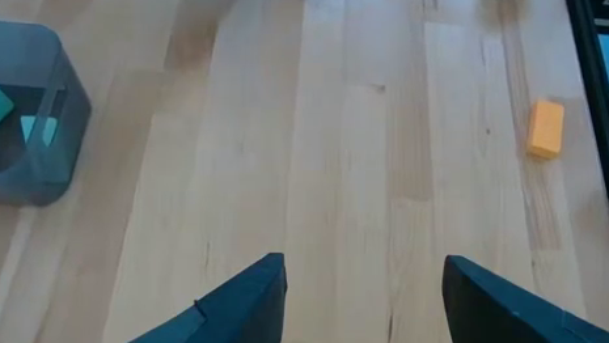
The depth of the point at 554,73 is 19.5 in.
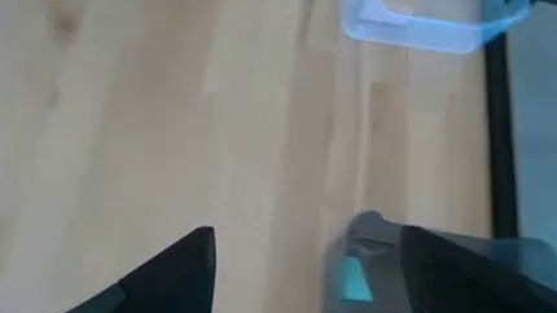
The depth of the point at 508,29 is 21.3 in.
